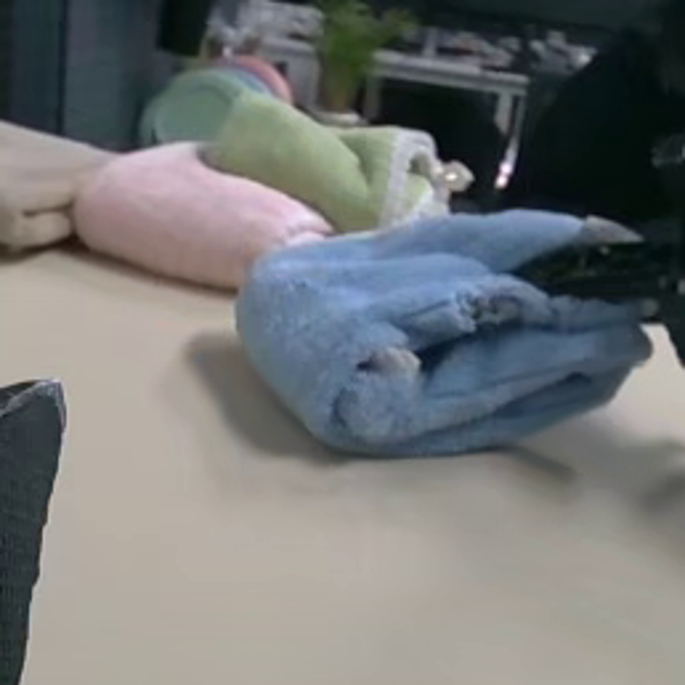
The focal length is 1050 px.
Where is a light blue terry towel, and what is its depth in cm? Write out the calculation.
Position in the image: (402, 341)
Endpoints: (260, 373), (607, 304)
Apparent span = sqrt((607 - 260)^2 + (373 - 304)^2) = 354 px
Actual span ≈ 13.3 cm
Depth = focal length * actual span / apparent span = 1050 * 13.3 / 354 = 39.4 cm
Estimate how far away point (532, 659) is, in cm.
26.5
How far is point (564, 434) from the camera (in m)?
0.41
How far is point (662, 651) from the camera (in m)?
0.28
